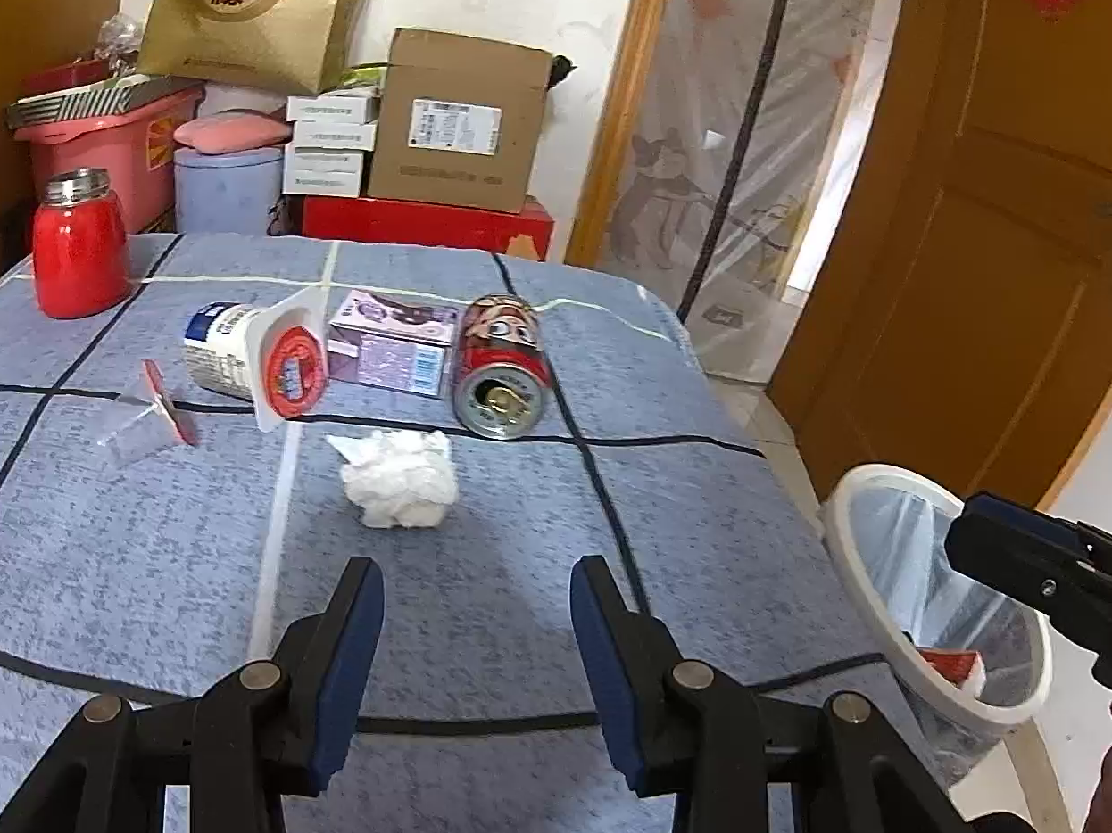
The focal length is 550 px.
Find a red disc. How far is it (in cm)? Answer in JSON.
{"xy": [170, 408], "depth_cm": 22.8}
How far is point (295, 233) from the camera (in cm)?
79.5
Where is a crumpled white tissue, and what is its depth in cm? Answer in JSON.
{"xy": [403, 479], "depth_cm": 21.8}
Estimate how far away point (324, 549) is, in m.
0.215
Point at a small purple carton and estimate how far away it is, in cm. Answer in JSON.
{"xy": [390, 348], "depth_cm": 29.9}
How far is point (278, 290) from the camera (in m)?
0.387
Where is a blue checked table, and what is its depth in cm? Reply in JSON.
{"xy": [42, 606], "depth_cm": 15.6}
